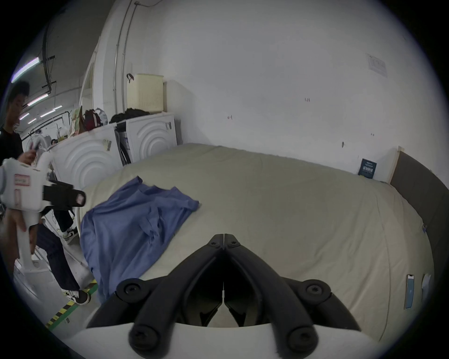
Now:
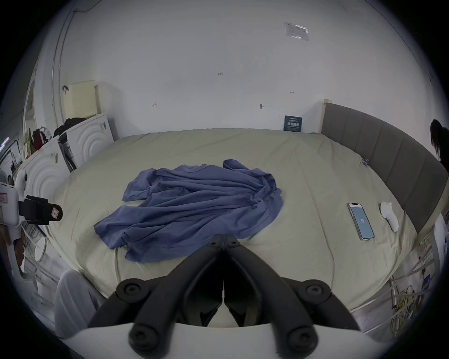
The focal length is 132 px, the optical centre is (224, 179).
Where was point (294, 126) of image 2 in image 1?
[368, 171]
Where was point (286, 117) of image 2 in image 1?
[363, 160]
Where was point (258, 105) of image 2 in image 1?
[340, 143]
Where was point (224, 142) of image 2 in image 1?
[314, 184]
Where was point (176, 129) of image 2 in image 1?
[250, 149]
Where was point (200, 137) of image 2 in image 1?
[284, 169]
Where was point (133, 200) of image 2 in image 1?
hidden
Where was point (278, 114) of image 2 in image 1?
[356, 156]
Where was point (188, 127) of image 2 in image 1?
[263, 150]
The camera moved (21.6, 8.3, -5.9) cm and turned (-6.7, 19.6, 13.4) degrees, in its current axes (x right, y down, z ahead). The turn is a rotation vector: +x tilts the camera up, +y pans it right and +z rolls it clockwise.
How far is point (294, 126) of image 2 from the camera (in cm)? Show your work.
Same point in image 1: (368, 171)
Lens distortion: too large to triangulate
Estimated depth ≈ 105.7 cm
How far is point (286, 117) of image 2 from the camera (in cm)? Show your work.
Same point in image 1: (363, 160)
Lens distortion: too large to triangulate
Estimated depth ≈ 102.3 cm
